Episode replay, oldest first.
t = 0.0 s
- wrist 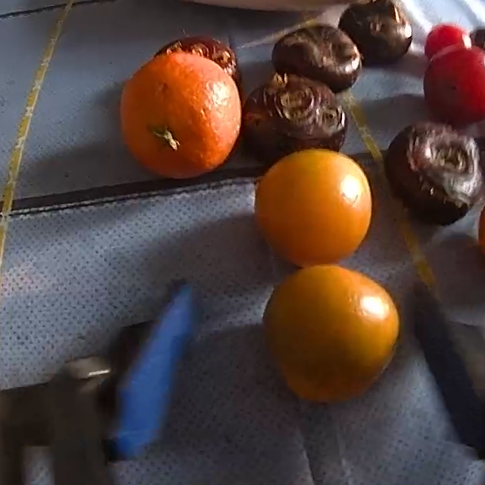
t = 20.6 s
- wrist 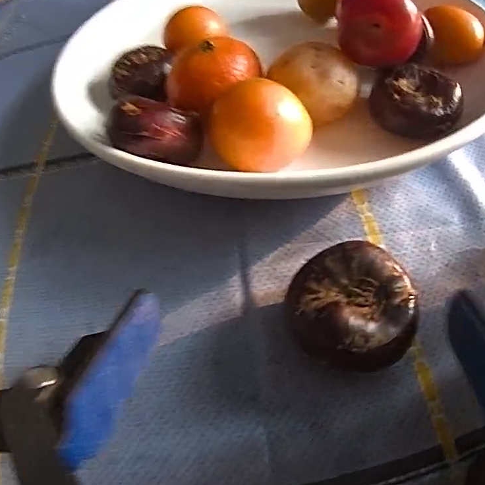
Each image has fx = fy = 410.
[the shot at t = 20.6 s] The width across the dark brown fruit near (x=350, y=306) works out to 1.5 inches.
